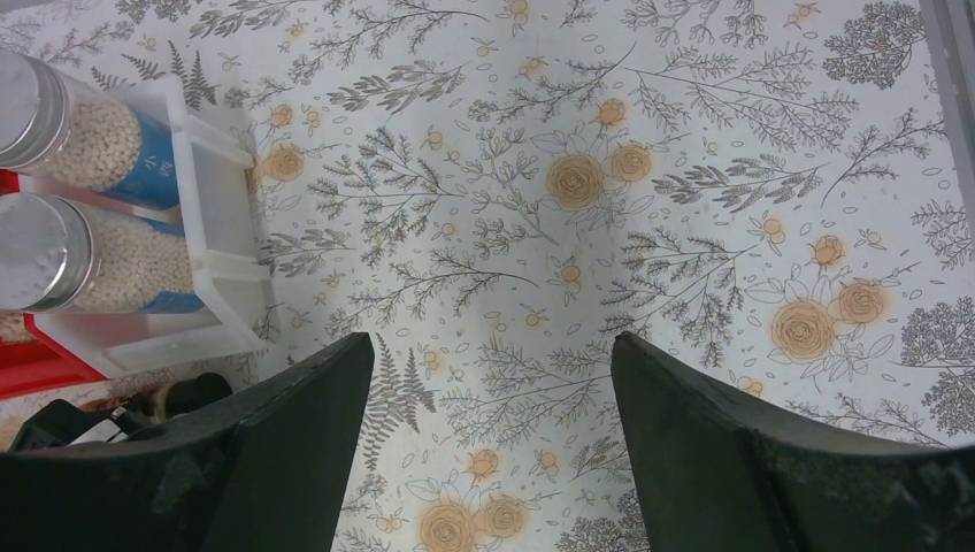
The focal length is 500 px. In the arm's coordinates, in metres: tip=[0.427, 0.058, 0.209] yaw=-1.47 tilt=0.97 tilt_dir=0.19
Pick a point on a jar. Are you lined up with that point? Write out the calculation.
Jar: pixel (76, 138)
Spot straight below the gripper: (532, 332)
Offset right in the image ≈ -0.232 m
Offset up in the image ≈ 0.104 m
Image right, in the arm's axes = (cos(yaw), sin(yaw)) = (cos(-1.47), sin(-1.47)) = (0.101, -0.995)
Image up, in the arm's axes = (-sin(yaw), cos(yaw)) = (0.995, 0.101)
Move = offset right × image right + offset up × image up = -0.232 × (0.101, -0.995) + 0.104 × (0.995, 0.101) = (0.080, 0.241) m
Target = tip + move = (0.427, 0.058) + (0.080, 0.241) = (0.507, 0.299) m
Distance to move = √(0.080² + 0.241²) = 0.254 m
Lined up (within 0.02 m)? 0.254 ≥ 0.02, so no
